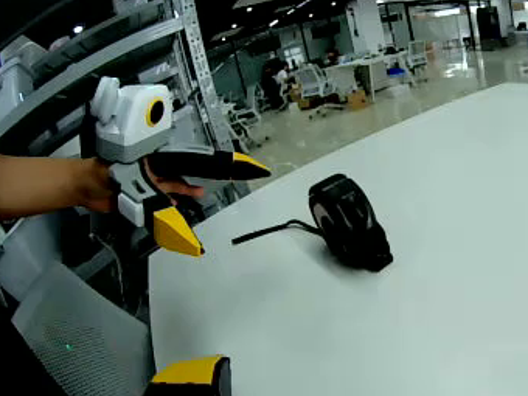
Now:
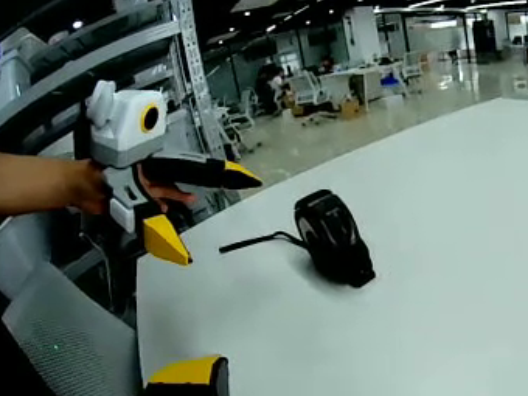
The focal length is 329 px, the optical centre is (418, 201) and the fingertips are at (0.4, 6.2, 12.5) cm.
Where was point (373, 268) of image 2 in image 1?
[390, 251]
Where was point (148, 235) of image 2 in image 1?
[158, 228]
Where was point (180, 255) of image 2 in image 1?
[193, 246]
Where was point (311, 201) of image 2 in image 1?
[325, 185]
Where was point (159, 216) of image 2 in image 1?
[169, 208]
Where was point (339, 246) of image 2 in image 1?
[355, 230]
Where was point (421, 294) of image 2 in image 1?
[438, 277]
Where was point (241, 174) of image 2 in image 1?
[250, 165]
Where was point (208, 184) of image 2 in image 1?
[217, 176]
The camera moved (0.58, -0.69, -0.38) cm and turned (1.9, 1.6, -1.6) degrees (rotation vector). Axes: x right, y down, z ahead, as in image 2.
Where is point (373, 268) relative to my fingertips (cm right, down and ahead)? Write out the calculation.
Same point in image 1: (390, 251)
Lens distortion: small
With the camera's turn undone = (390, 251) rotated by (-1.9, -1.6, 1.6) degrees = (379, 261)
Disparity in y = 261 - 268 = -7 px, too small to triangulate
Depth ≈ 35.2 cm
Right of the camera ≈ -4.9 cm
Down from the camera ≈ 7.3 cm
From the fingertips = (right, down, depth) - fingertips = (-4.9, 7.3, 35.2) - (0.4, 6.2, 12.5) = (-5.3, 1.1, 22.7) cm
Would closing now pinch that exact spot? no
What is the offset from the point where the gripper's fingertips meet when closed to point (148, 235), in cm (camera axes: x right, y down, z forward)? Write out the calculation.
Same point in image 1: (158, 228)
Lens distortion: too large to triangulate
Depth ≈ 18.4 cm
Right of the camera ≈ -20.2 cm
Down from the camera ≈ 2.6 cm
From the fingertips = (right, down, depth) - fingertips = (-20.2, 2.6, 18.4) - (0.4, 6.2, 12.5) = (-20.6, -3.6, 5.9) cm
Would closing now pinch that exact spot? no
